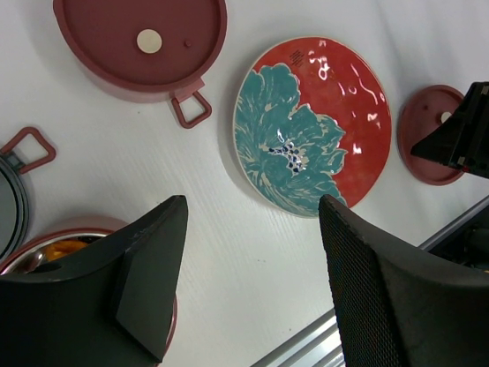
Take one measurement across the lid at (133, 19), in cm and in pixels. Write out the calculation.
Physical span ≈ 14.3 cm
Endpoints: (57, 19), (226, 19)
Span in the image = 226 - 57 = 169 px
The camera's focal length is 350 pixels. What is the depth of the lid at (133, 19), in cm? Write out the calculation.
Depth = focal length × physical span / span in the image = 350 × 14.3 / 169 = 29.6 cm
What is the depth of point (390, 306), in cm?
7.2
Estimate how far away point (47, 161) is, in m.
0.329
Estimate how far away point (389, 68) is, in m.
0.474
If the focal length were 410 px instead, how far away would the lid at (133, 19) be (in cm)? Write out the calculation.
Depth = focal length × physical span / span in the image = 410 × 14.3 / 169 = 34.7 cm
